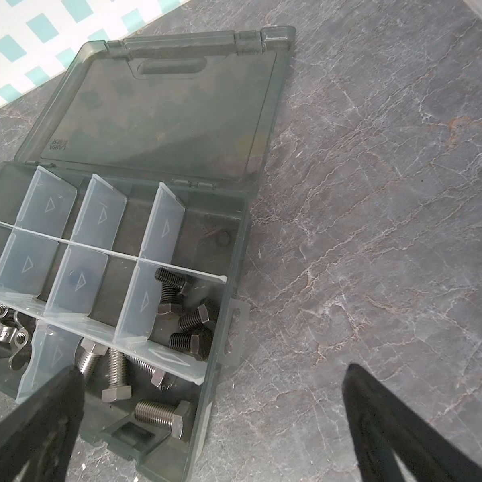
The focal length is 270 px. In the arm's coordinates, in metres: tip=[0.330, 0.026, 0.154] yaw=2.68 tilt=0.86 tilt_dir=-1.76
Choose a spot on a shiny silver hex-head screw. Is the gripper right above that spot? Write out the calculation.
Shiny silver hex-head screw: at (116, 392)
Spot straight below the gripper: (261, 357)
Error right in the image ≈ -0.117 m
Error up in the image ≈ -0.025 m
Image right, in the arm's axes = (cos(yaw), sin(yaw)) = (cos(2.68), sin(2.68)) = (-0.895, 0.445)
Image up, in the arm's axes = (-sin(yaw), cos(yaw)) = (-0.445, -0.895)
Move = error right × image right + error up × image up = -0.117 × (-0.895, 0.445) + (-0.025) × (-0.445, -0.895) = (0.116, -0.030) m
Goal = tip + move = (0.330, 0.026) + (0.116, -0.030) = (0.446, -0.004) m
Length of the move = √(0.116² + (-0.030)²) = 0.120 m
Lined up (within 0.02 m)? 0.120 ≥ 0.02, so no
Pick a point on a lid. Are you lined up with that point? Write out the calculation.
Lid: at (162, 107)
Spot straight below the gripper: (261, 357)
Error right in the image ≈ -0.101 m
Error up in the image ≈ 0.260 m
Image right, in the arm's axes = (cos(yaw), sin(yaw)) = (cos(2.68), sin(2.68)) = (-0.895, 0.445)
Image up, in the arm's axes = (-sin(yaw), cos(yaw)) = (-0.445, -0.895)
Move = error right × image right + error up × image up = -0.101 × (-0.895, 0.445) + 0.260 × (-0.445, -0.895) = (-0.025, -0.278) m
Goal = tip + move = (0.330, 0.026) + (-0.025, -0.278) = (0.305, -0.252) m
Length of the move = √((-0.025)² + (-0.278)²) = 0.279 m
Lined up (within 0.02 m)? 0.279 ≥ 0.02, so no
